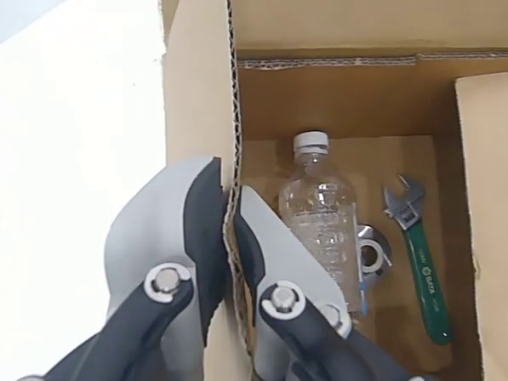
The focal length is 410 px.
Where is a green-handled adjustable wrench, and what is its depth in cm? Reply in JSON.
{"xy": [405, 209], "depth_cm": 35.5}
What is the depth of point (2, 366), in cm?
42.7
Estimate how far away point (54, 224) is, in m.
0.444
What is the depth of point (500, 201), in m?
0.254
